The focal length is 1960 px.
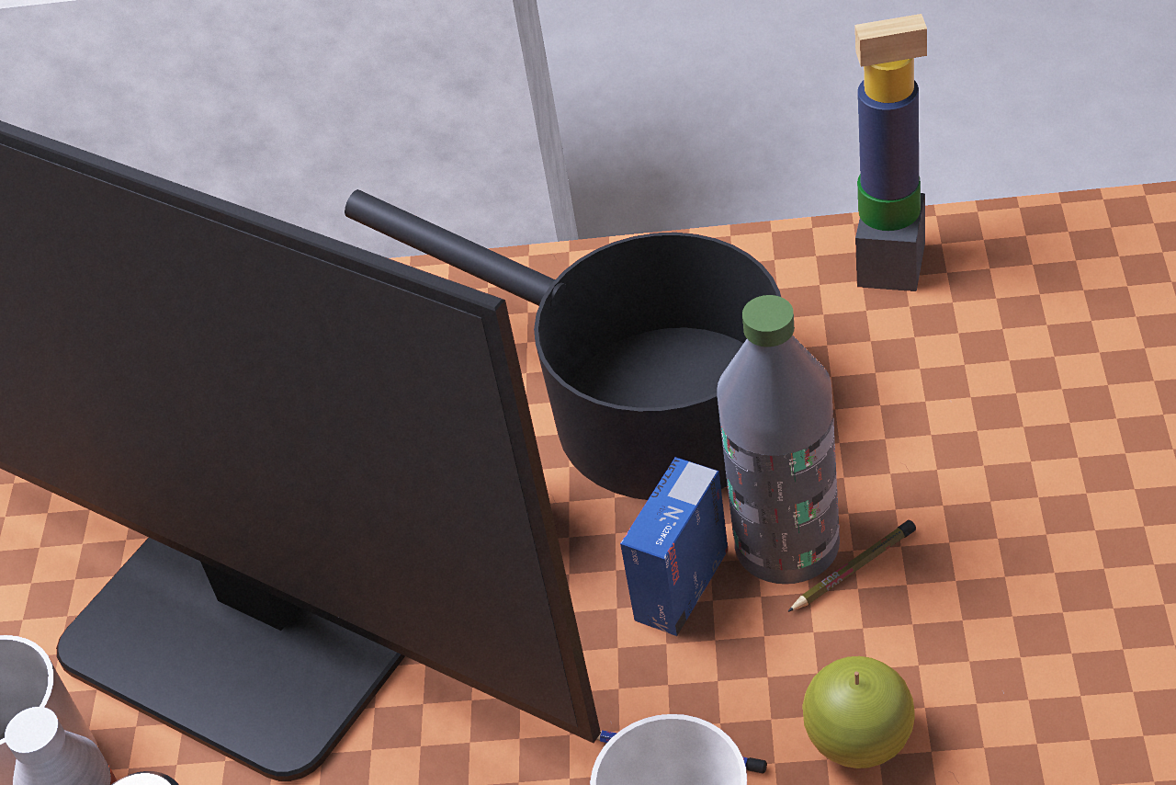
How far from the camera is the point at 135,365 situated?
43.74 inches

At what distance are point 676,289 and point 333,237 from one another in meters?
1.154

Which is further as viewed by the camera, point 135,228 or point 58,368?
point 58,368

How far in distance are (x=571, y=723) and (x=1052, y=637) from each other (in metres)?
0.319

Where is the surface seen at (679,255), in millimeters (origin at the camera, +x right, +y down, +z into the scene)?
(65, -98, 1395)

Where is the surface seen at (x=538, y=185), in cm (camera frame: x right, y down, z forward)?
(-6.1, -25.8, 243.7)

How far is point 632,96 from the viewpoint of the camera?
3.112 meters

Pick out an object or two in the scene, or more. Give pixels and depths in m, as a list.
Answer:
- pot [619,340]: 1.446 m
- bottle [779,449]: 1.184 m

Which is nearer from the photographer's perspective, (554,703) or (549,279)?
(554,703)

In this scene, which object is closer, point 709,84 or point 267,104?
point 267,104

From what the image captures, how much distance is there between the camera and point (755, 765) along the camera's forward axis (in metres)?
1.184

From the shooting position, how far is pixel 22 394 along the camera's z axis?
4.033 feet

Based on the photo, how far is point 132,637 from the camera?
1308mm

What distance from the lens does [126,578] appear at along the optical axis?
134.3cm

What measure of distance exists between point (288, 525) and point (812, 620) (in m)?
0.346

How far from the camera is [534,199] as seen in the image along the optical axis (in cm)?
245.5

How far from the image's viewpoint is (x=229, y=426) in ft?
3.609

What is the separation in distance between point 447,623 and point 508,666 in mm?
43
